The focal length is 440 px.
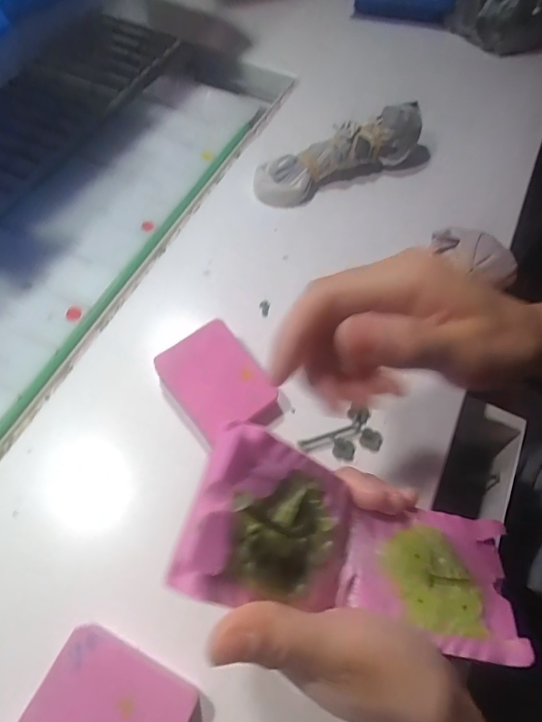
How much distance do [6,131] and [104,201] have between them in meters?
0.150

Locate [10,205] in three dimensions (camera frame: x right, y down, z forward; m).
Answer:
(-0.220, -0.131, 0.371)

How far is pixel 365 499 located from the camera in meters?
0.192

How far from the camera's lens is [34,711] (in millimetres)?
204

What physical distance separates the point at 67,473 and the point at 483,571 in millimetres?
512

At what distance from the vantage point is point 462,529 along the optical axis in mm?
210

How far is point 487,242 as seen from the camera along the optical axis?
12.41 inches

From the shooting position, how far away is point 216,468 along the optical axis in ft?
0.486

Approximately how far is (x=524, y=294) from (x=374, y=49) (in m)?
0.583

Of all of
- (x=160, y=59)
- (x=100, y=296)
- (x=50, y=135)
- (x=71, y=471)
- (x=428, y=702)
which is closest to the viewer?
(x=428, y=702)

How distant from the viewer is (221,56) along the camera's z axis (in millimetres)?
502

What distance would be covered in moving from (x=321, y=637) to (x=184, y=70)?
1.769 feet

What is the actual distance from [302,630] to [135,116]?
17.68 inches

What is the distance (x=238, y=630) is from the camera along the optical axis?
136 millimetres

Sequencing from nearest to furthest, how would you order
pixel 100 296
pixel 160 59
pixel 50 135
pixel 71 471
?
pixel 100 296, pixel 50 135, pixel 160 59, pixel 71 471

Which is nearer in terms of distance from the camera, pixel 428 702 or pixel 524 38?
pixel 428 702

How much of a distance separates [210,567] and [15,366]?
230 millimetres

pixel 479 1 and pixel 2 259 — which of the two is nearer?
pixel 2 259

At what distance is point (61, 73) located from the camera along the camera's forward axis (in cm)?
45.6

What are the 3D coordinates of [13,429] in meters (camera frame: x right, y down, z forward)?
(-0.168, 0.045, 0.287)

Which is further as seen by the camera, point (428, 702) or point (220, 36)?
point (220, 36)

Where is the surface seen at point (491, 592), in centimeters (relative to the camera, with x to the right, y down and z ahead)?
(9.8, 10.3, 19.6)

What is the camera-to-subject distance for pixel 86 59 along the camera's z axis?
465 mm
